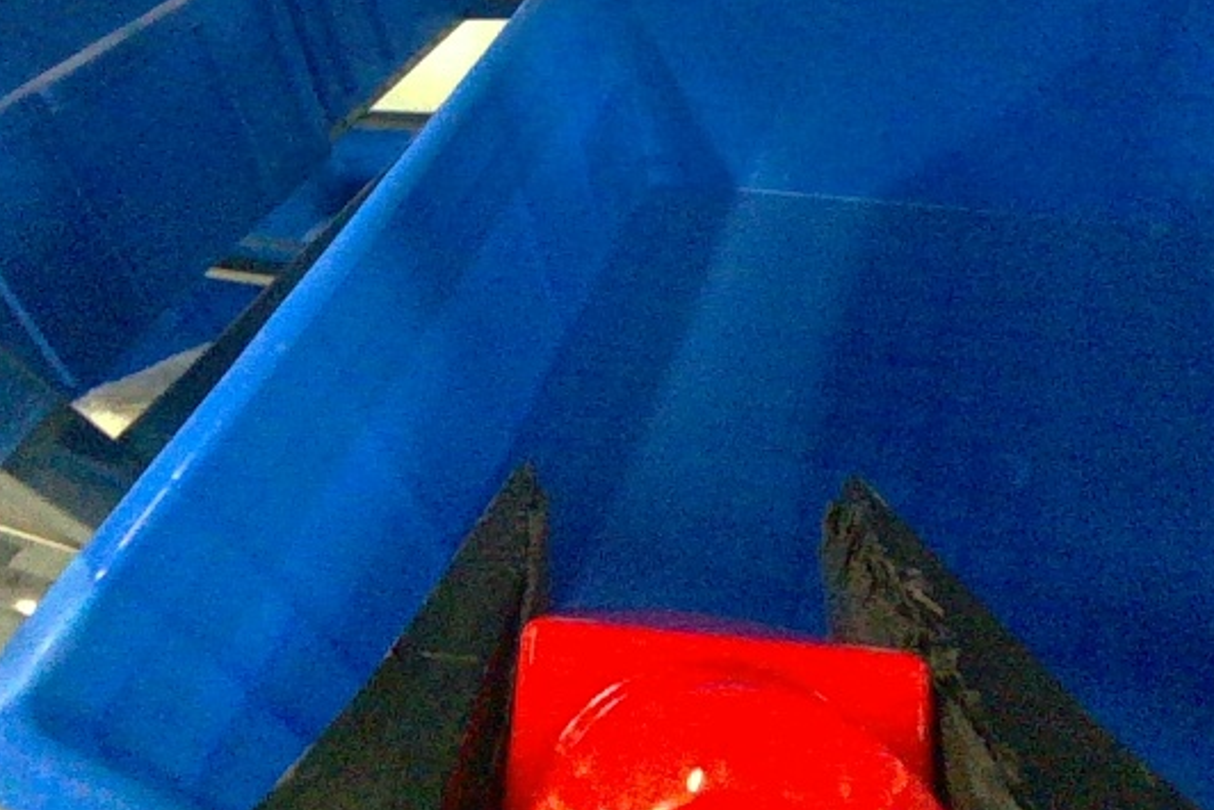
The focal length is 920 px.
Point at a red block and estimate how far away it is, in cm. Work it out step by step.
Position in the image: (722, 738)
Opposite edges: (514, 716), (932, 716)
Size in pixels = 932 - 514 = 418 px
Physical size ≈ 3.1 cm
Depth = focal length · physical size / size in pixels = 920 · 3.1 / 418 = 6.8 cm
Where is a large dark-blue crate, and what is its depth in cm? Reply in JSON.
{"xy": [427, 316], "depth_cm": 36.5}
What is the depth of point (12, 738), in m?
0.209
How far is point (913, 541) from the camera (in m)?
0.083
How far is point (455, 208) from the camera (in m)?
0.375
